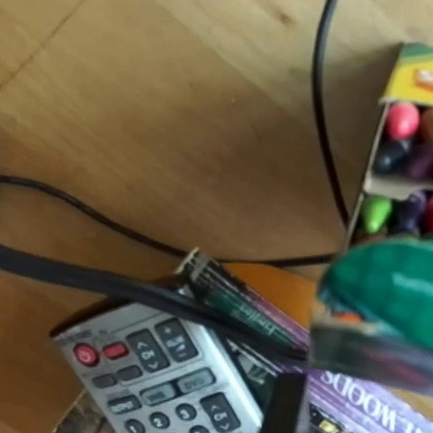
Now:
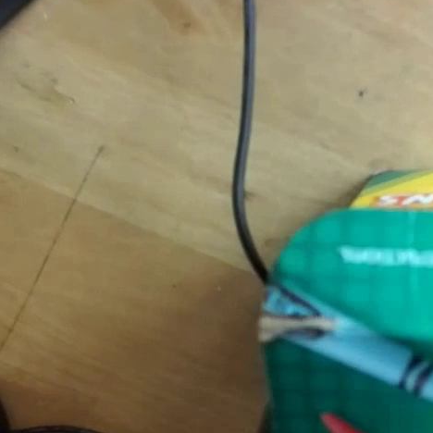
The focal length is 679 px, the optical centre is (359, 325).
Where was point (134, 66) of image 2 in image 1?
out of view
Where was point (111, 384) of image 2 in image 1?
[102, 158]
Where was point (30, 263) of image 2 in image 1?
[50, 15]
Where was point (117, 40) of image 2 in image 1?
out of view
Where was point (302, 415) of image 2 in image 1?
moved
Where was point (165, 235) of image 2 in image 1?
[196, 33]
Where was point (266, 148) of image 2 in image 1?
out of view
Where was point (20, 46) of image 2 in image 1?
out of view
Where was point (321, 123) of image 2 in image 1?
out of view
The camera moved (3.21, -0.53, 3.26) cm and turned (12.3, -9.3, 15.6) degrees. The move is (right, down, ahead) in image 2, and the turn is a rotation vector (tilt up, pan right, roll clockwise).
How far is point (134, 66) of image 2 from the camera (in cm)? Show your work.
In image 1: out of view, so can't triangulate
Estimated depth ≈ 22.2 cm
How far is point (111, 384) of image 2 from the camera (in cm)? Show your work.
In image 1: (102, 158)
Lens distortion: small
Without the rotation = (102, 158) rotated by (-12.3, 9.3, -15.6) degrees = (211, 365)
Disparity in x = 211 - 111 = 100 px
Pixels from centre = 211 - 359 = -148 px
Depth = (focal length · move right - pixels from centre · move ahead) / disparity = (679 · 3.21 - (-148) · 3.26) / 100 = (2179.59 - (-482.48)) / 100 = 2662.07 / 100 = 26.6 cm
